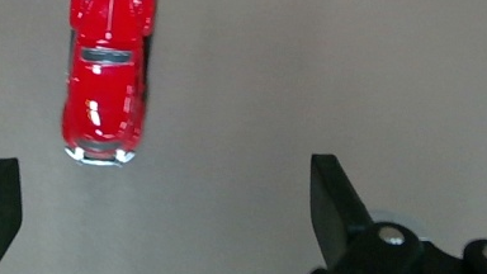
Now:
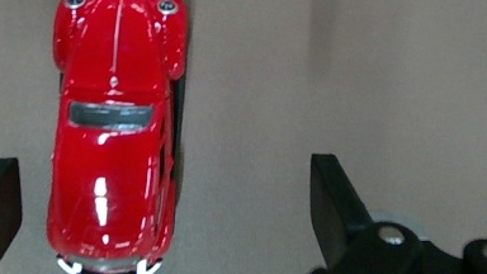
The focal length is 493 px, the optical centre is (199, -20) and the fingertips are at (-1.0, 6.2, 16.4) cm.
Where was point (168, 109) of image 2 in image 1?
[141, 54]
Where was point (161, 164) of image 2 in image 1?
[136, 87]
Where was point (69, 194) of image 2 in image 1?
[78, 105]
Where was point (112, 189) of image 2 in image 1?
[107, 100]
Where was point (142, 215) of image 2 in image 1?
[121, 119]
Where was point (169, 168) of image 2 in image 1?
[141, 90]
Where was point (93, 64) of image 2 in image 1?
[96, 25]
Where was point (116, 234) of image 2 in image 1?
[105, 129]
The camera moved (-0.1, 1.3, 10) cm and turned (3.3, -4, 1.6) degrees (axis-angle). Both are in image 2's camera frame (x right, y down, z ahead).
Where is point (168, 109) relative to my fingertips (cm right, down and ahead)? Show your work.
Match in image 1: (141, 54)
Lens distortion: small
With the camera's turn undone = (141, 54) rotated by (-3.3, 4, -1.6) degrees = (178, 84)
Parallax in y = 84 - 109 = -25 px
Pixels from centre = 84 - (-20) = 104 px
Depth = (focal length × move down - pixels from centre × move ahead) / parallax = (493 × 1.3 - 104 × 10) / (-25) = (640.9 - 1040) / (-25) = -399.1 / (-25) = 16.0 cm
Right of the camera = (x - centre x) × depth / focal length = (168 - 199) × 16.0 / 493 = -1.0 cm
Down from the camera = (y - centre y) × depth / focal length = (109 - (-20)) × 16.0 / 493 = 4.2 cm
From the fingertips = (right, down, depth) - fingertips = (-1.0, 4.2, 16.0) - (-1.0, 6.2, 16.4) = (0.0, -2.0, -0.4) cm
Between the fingers? no
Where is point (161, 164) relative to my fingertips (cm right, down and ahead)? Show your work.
Match in image 1: (136, 87)
Lens distortion: small
With the camera's turn undone = (136, 87) rotated by (-3.3, 4, -1.6) degrees = (174, 118)
Parallax in y = 118 - 164 = -46 px
Pixels from centre = 118 - (-20) = 138 px
Depth = (focal length × move down - pixels from centre × move ahead) / parallax = (493 × 1.3 - 138 × 10) / (-46) = (640.9 - 1380) / (-46) = -739.1 / (-46) = 16.1 cm
Right of the camera = (x - centre x) × depth / focal length = (161 - 199) × 16.1 / 493 = -1.2 cm
Down from the camera = (y - centre y) × depth / focal length = (164 - (-20)) × 16.1 / 493 = 6.0 cm
From the fingertips = (right, down, depth) - fingertips = (-1.2, 6.0, 16.1) - (-1.0, 6.2, 16.4) = (-0.2, -0.2, -0.3) cm
Between the fingers? yes
